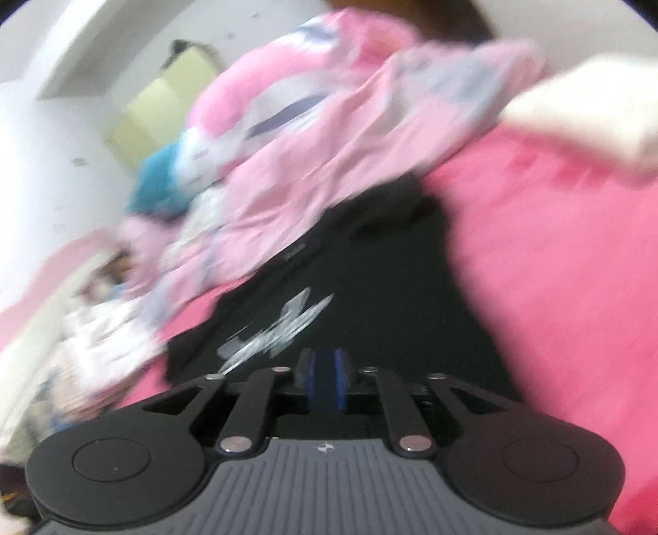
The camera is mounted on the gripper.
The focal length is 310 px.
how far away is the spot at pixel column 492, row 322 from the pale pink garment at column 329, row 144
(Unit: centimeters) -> 47.1
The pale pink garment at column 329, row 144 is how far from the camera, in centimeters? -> 54.6
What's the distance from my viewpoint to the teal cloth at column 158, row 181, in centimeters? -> 92.9
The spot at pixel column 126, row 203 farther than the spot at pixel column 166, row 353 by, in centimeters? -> 131.7
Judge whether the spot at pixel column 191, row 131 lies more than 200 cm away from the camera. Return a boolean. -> false
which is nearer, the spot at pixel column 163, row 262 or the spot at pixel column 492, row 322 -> spot at pixel column 492, row 322
